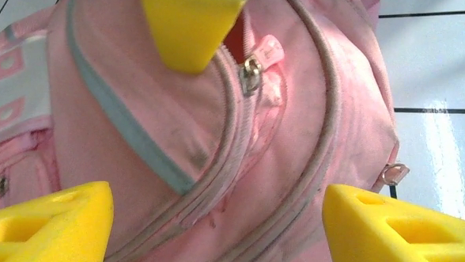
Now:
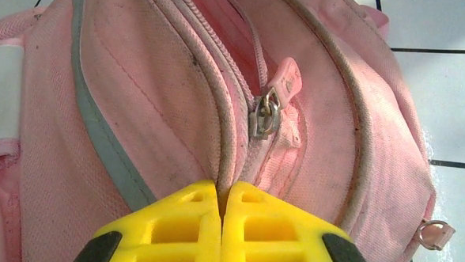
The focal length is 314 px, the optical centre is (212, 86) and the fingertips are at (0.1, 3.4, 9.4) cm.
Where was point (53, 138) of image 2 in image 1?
[77, 112]
